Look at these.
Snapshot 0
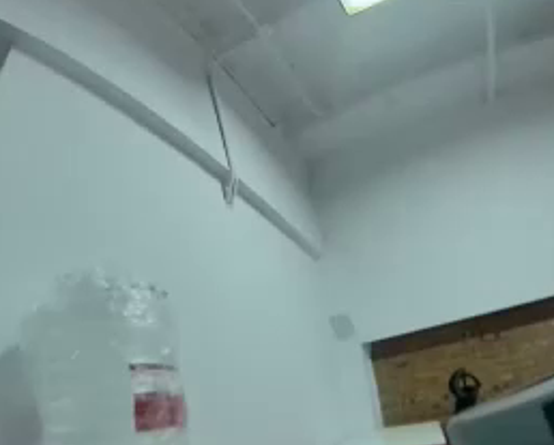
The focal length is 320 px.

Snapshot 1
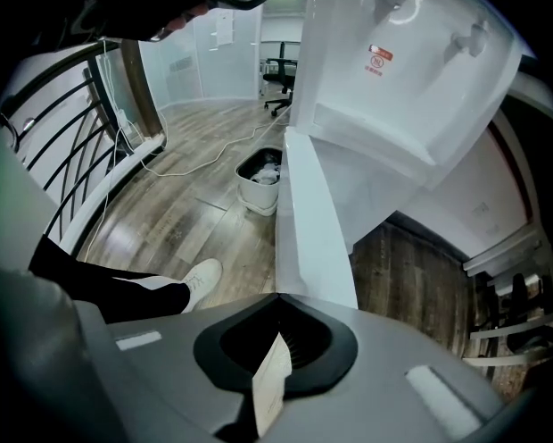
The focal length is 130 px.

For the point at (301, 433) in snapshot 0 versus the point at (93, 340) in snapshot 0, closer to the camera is the point at (93, 340) in snapshot 0.
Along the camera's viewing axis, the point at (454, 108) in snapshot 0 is 9.0 feet out.
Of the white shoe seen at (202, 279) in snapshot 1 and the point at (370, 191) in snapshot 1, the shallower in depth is the point at (370, 191) in snapshot 1.
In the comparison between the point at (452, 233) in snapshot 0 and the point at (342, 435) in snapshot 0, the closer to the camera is the point at (342, 435) in snapshot 0.
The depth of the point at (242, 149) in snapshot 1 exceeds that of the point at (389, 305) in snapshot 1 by 1.6 feet.
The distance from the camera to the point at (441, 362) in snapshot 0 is 7.2 feet.
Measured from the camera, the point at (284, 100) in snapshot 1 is 4.4 feet away.
